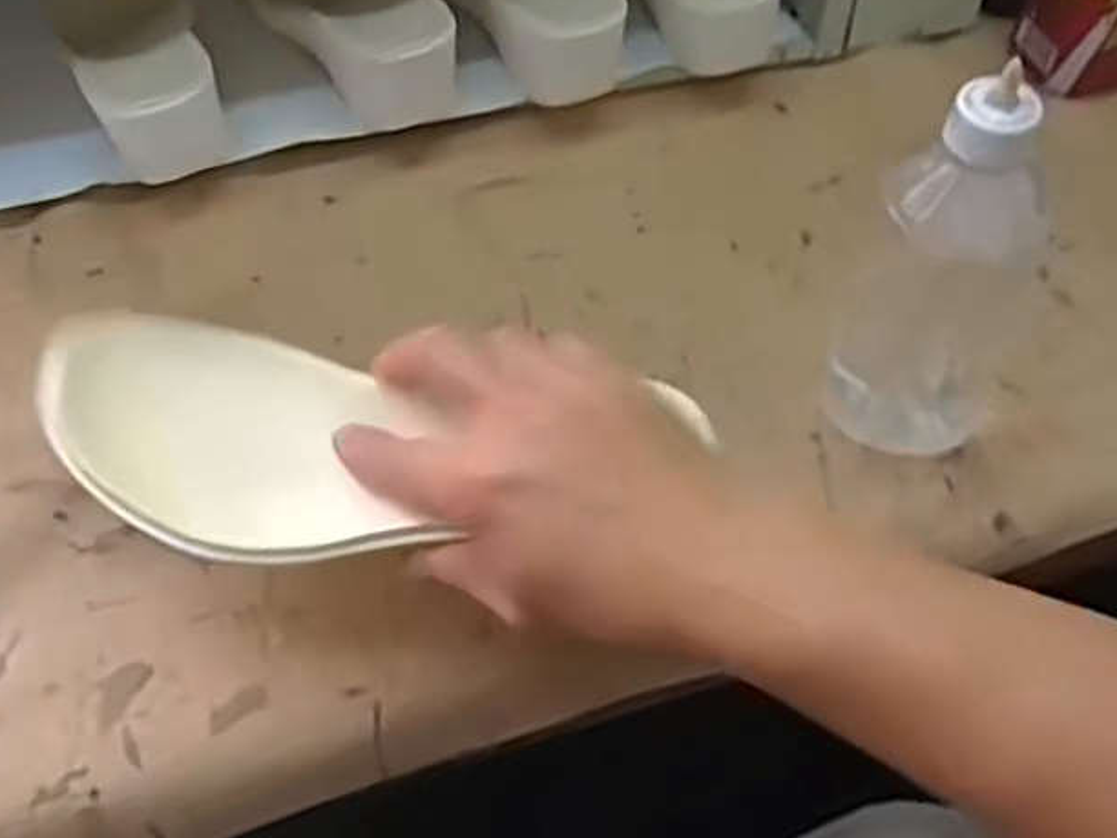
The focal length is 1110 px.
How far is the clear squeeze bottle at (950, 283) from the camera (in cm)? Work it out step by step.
Endpoints: (1018, 60), (885, 454)
Actual size ≈ 17.3 cm
Apparent size = √((1018 − 885)² + (454 − 60)²) = 416 px
Depth = focal length × actual size / apparent size = 1110 × 17.3 / 416 = 46.2 cm
